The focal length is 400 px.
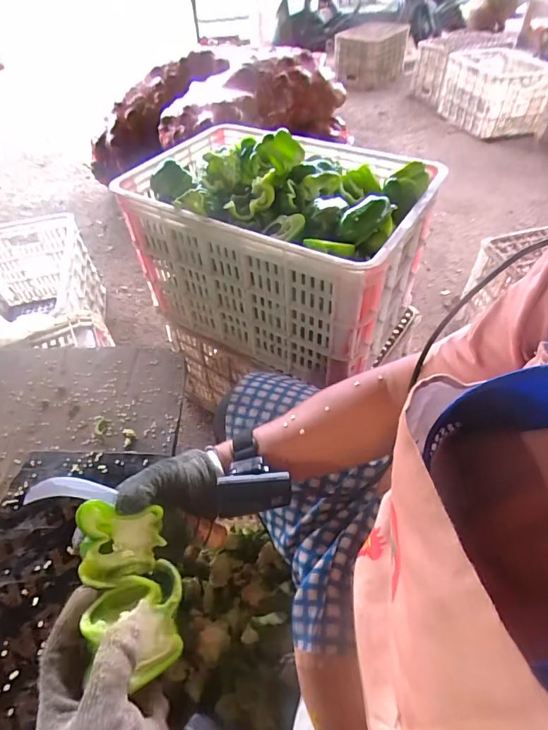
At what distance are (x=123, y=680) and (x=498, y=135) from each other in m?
2.673

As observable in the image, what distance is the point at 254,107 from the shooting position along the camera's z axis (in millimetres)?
1450

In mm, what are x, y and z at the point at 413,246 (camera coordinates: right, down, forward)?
(246, -208, 709)

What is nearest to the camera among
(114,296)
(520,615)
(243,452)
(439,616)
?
(439,616)

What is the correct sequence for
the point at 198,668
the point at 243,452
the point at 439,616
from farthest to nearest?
the point at 198,668
the point at 243,452
the point at 439,616

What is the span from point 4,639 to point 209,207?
61.2 centimetres

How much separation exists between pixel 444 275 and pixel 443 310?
20.3 cm

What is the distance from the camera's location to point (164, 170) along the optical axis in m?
0.731

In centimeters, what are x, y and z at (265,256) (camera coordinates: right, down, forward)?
(-1.3, -16.2, 60.2)

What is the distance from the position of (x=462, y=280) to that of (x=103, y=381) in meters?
1.217

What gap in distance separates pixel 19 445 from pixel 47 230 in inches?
32.59

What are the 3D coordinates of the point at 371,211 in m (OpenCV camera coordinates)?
(0.143, -0.224, 0.588)

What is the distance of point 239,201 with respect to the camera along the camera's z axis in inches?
26.73

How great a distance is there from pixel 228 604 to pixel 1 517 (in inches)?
12.98

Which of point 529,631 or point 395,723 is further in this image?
point 395,723

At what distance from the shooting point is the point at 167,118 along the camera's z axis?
131.0 centimetres

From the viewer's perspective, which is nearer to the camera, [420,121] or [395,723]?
[395,723]

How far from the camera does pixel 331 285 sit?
568 mm

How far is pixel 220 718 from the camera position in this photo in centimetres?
49.9

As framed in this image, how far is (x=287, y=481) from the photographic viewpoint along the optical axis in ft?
1.252

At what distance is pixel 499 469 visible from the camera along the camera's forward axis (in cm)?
21.1

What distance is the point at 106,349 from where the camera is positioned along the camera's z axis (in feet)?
2.411

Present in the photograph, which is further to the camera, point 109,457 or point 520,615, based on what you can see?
point 109,457
